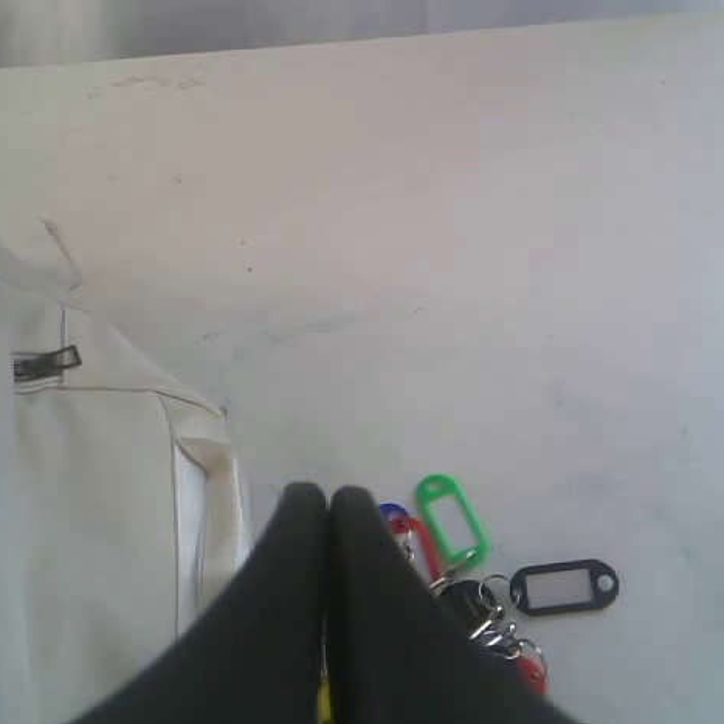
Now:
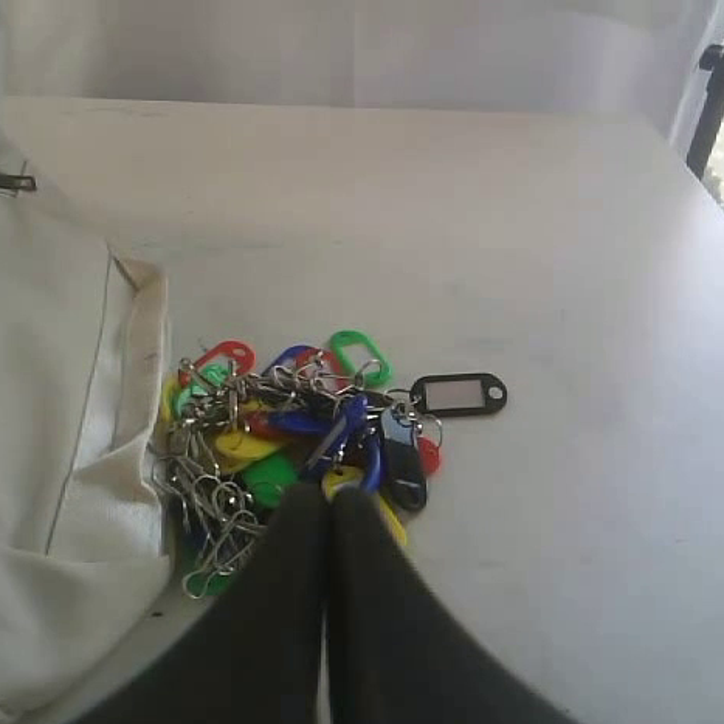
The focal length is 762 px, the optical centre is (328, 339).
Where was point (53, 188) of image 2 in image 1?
[99, 340]
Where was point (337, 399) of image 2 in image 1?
hidden
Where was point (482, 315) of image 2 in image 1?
[589, 436]
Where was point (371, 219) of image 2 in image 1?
[454, 264]
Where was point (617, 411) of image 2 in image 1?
out of view
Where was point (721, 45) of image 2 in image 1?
out of view
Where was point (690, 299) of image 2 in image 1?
out of view
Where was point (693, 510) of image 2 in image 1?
out of view
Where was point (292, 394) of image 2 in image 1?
hidden
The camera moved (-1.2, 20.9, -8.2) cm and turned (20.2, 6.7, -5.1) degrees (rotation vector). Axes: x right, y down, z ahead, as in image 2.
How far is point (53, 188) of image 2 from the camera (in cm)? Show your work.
Same point in image 1: (99, 340)
Lens distortion: small
With the camera's turn undone = (99, 340) rotated by (-20.2, -6.7, 5.1) degrees = (-33, 599)
Shift in y = 599 - 188 = 411 px
Pixels from centre = 599 - 339 = 260 px
Depth = (focal length * move down - pixels from centre * move ahead) / shift = (762 * 20.9 - 260 * (-8.2)) / 411 = (15925.8 - (-2132)) / 411 = 18057.8 / 411 = 43.9 cm
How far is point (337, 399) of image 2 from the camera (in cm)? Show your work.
Same point in image 1: hidden, so can't triangulate
Depth by eye ~ 35.3 cm
